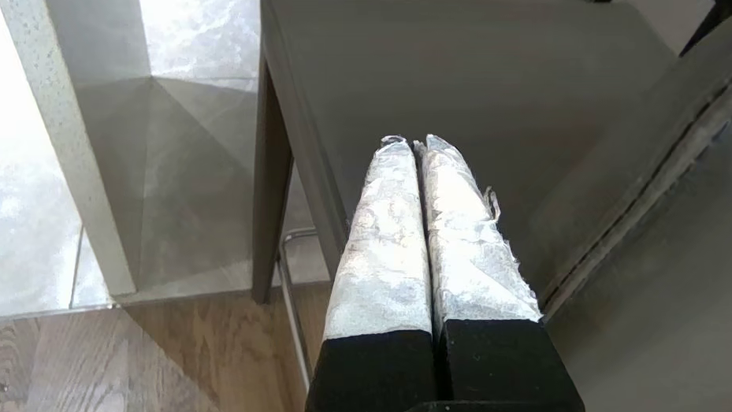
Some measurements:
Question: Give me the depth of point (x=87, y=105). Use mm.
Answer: The depth is 600 mm.

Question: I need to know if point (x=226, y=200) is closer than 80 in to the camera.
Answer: Yes.

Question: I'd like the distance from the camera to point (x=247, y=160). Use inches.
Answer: Estimated at 43.7 in.

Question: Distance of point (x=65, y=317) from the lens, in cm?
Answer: The camera is 81.8 cm from point (x=65, y=317).

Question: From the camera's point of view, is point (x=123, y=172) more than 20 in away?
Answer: Yes.

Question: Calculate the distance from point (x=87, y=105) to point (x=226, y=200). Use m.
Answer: It comes to 0.444 m.

